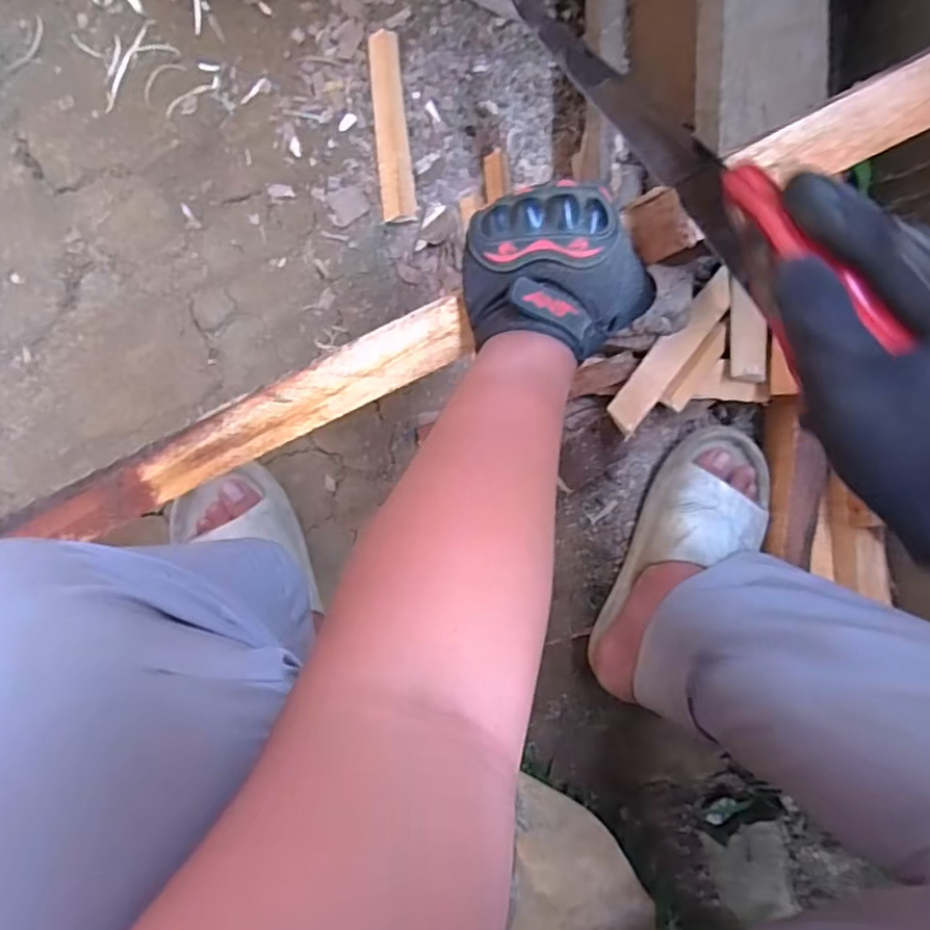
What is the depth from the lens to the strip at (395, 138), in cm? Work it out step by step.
Edge pixels: (379, 29), (401, 221)
True size across the line of sight ≈ 19.3 cm
Apparent size = √((401 − 379)² + (221 − 29)²) = 193 px
Focal length ≈ 650 px
Distance = focal length × true size ÷ apparent size = 650 × 19.3 ÷ 193 = 65.0 cm
